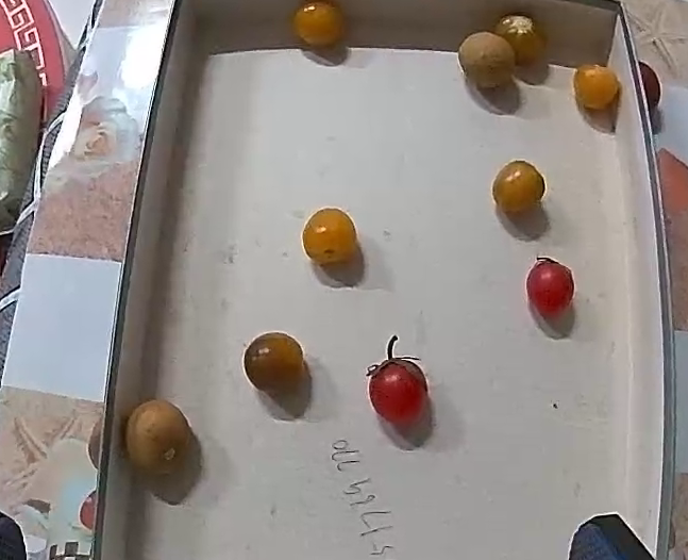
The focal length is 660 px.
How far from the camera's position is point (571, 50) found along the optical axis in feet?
1.00

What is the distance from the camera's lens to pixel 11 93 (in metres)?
0.47

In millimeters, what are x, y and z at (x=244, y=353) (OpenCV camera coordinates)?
(-38, 28, 245)

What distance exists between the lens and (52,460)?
10.05 inches

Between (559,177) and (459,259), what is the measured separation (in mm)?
63

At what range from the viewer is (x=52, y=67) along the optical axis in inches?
21.03

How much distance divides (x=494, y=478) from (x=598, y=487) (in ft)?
0.15

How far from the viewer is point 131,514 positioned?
0.796 ft

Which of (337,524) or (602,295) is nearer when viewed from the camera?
(337,524)

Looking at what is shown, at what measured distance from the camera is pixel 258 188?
0.28 m

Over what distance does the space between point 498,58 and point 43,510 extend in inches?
11.16

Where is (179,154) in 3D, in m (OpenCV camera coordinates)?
(-0.074, -0.058, 0.290)

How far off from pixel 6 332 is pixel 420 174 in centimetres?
20.2

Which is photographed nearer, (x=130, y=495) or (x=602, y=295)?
(x=130, y=495)

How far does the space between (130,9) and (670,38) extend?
291 millimetres

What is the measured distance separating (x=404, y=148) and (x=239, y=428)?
5.52 inches

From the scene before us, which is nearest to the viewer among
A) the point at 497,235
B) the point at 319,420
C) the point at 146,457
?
the point at 146,457

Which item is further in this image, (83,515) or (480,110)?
(480,110)

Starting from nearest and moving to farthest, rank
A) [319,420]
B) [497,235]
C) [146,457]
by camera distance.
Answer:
1. [146,457]
2. [319,420]
3. [497,235]

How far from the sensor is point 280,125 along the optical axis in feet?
0.96

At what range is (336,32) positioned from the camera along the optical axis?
29.5 cm

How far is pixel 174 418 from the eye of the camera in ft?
0.78

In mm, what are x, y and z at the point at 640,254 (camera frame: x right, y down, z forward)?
(126, -12, 259)
